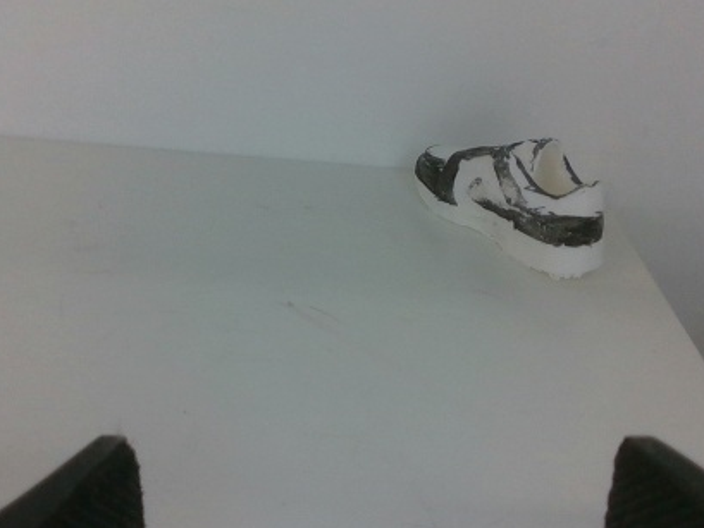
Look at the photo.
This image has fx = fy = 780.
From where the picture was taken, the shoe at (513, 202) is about 51.8 cm away.
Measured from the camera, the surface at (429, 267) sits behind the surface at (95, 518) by 41.6 cm.
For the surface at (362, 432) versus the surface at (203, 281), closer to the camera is the surface at (362, 432).
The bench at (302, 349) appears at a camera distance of 41.9 cm.
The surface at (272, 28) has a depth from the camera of 59.1 cm.
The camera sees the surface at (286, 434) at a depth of 36.0 cm.
